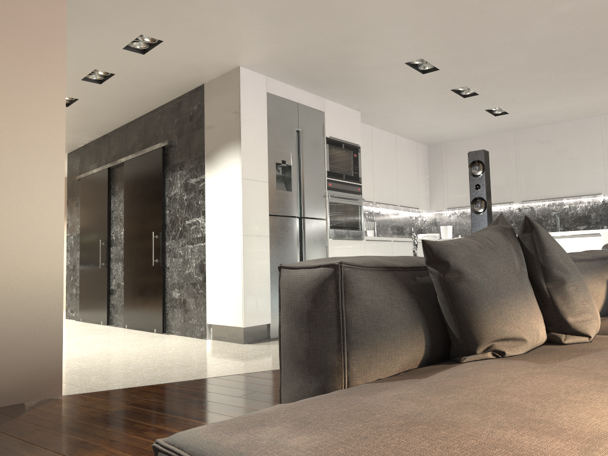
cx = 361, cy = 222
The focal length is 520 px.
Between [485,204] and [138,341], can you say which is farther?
[138,341]

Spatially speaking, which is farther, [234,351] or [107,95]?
[107,95]

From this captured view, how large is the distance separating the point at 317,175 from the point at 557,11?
2.76 meters

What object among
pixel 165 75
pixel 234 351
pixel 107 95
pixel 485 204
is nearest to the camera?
pixel 485 204

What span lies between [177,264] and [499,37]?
380 cm

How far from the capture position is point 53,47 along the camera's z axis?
118 inches

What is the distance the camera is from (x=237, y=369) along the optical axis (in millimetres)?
3460

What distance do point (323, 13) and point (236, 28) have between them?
71 cm

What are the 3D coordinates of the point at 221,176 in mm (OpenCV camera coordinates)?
(-1307, -438, 4887)

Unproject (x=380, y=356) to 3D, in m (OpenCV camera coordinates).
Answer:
(0.05, 0.33, 1.30)

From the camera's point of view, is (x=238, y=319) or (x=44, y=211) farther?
(x=238, y=319)

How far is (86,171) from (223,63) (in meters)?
3.87

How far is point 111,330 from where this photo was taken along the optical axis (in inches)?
238

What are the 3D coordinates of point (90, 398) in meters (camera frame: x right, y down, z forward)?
(-1.46, 0.94, 2.81)

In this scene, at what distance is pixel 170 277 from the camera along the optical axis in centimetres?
552

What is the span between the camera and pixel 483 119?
6783mm

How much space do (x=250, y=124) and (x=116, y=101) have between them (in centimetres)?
185

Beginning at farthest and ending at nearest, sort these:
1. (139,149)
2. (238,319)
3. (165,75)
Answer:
1. (139,149)
2. (165,75)
3. (238,319)

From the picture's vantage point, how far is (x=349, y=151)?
19.9ft

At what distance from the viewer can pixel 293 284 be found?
4.52 feet

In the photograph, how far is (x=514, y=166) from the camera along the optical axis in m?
7.42

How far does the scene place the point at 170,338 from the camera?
518cm

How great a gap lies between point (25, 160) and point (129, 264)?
3544 mm
